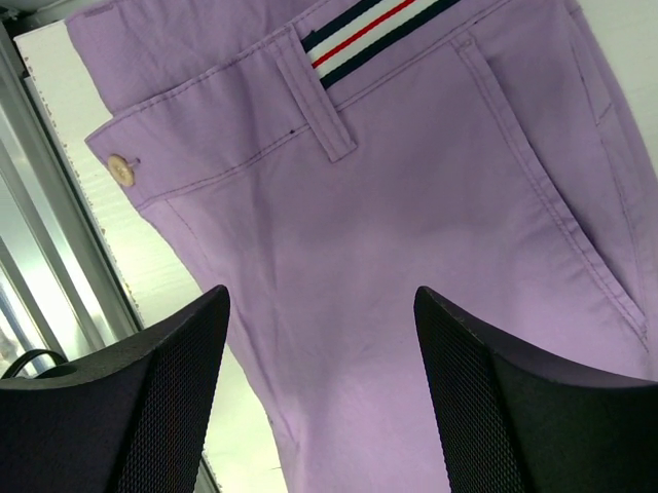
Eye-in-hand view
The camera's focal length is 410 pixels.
With the lilac-purple fabric trousers located at (x=471, y=166) as the goal, is the required motion of the button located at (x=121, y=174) to the left or to the right in the image? Answer: right
Would a 3 in advance of the gripper push its fingertips past the spot where they're even with the lilac-purple fabric trousers located at (x=471, y=166)? Answer: yes
